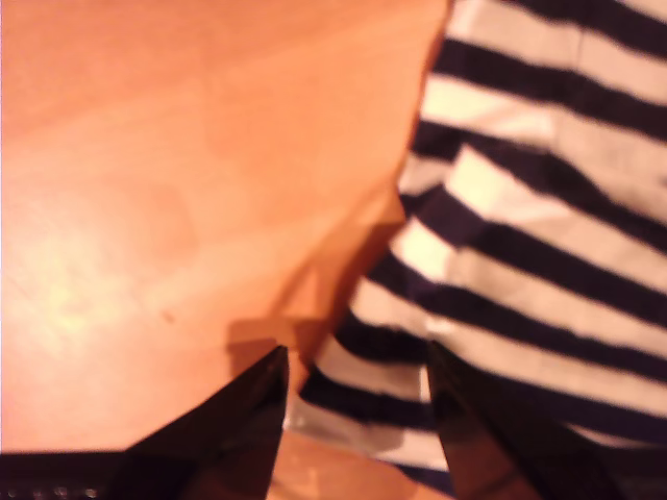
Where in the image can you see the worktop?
(82, 281)

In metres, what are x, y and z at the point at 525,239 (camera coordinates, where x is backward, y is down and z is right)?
(-0.138, -0.006, 0.053)

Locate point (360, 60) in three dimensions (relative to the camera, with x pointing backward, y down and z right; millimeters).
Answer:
(-132, -55, 4)

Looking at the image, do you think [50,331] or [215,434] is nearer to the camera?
[215,434]

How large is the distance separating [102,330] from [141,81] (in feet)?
0.24

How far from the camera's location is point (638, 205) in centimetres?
13.7

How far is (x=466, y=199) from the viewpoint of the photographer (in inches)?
5.26

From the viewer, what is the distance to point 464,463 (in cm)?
10.3

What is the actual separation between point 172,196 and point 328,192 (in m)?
0.04

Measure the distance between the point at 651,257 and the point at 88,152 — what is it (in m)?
0.17

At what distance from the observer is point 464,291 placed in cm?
13.8

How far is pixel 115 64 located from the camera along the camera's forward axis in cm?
13.2

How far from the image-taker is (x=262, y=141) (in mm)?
135

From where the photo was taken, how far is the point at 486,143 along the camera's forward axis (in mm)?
132

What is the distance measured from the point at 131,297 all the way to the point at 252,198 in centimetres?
4.7

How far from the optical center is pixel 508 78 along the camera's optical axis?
12.9cm
